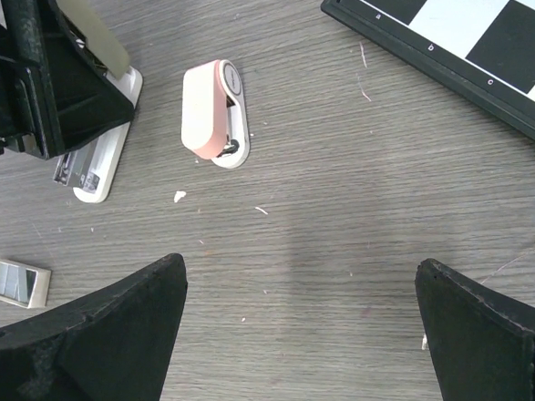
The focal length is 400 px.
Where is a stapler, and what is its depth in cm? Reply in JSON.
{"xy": [213, 110], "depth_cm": 22.7}
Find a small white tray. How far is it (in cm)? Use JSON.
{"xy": [15, 282], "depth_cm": 30.6}
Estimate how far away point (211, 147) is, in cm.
22.6
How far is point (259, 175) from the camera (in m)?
0.255
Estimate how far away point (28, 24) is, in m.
0.188
